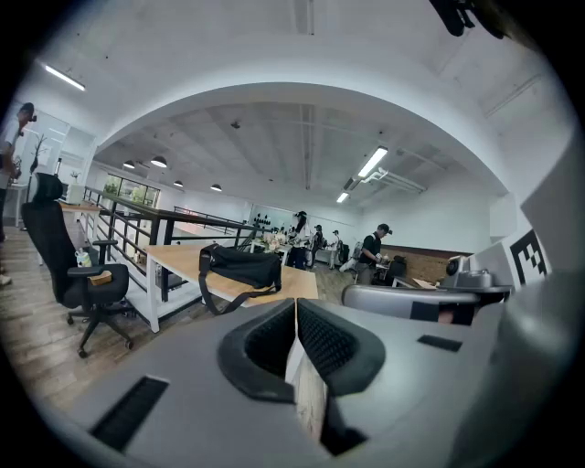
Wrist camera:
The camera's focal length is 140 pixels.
Query: What is the distance between the spot at x=200, y=312 and the spot at x=237, y=226, measured point to point?
(A) 0.98 m
(B) 2.05 m
(C) 2.96 m
(D) 1.42 m
Result: (D) 1.42 m
Query: Looking at this photo, what's the depth of the spot at x=346, y=218?
(A) 11.83 m
(B) 6.03 m
(C) 23.21 m
Result: (B) 6.03 m
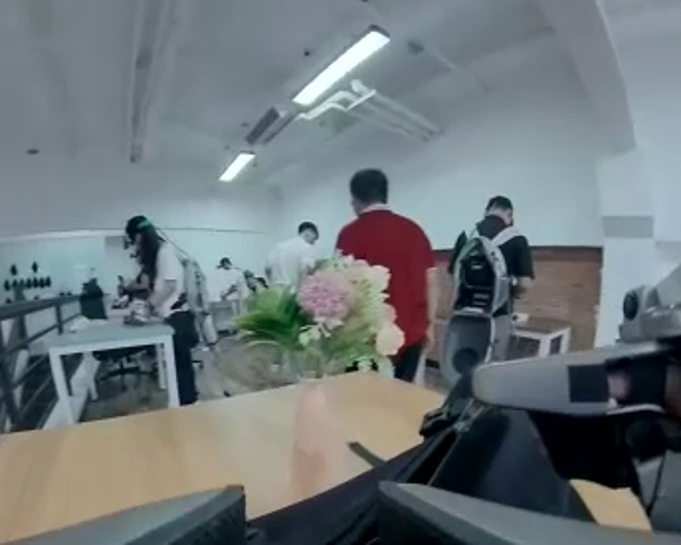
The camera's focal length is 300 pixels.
Query: What is the distance between the spot at x=50, y=435 and the spot at x=339, y=211, measured point to point?
(A) 4.66 m
(B) 3.08 m
(C) 7.07 m
(D) 10.71 m
Result: (A) 4.66 m
Query: Looking at this photo, what's the depth of the spot at x=375, y=450?
(A) 0.44 m
(B) 0.81 m
Result: (A) 0.44 m
